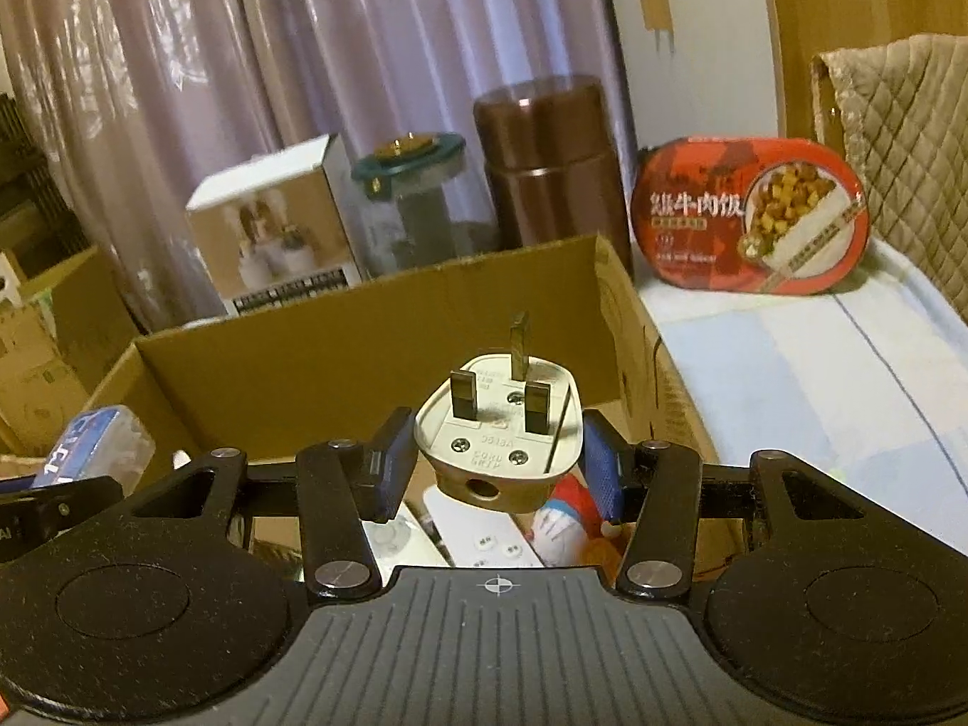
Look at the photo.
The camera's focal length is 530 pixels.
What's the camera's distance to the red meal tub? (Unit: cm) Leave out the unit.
40.3
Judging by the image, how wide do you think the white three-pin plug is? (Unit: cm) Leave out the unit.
4.8
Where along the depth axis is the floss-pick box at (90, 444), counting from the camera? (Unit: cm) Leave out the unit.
18.4
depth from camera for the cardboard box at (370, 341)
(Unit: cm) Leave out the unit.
32.2
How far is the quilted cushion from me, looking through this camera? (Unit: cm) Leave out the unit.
40.3
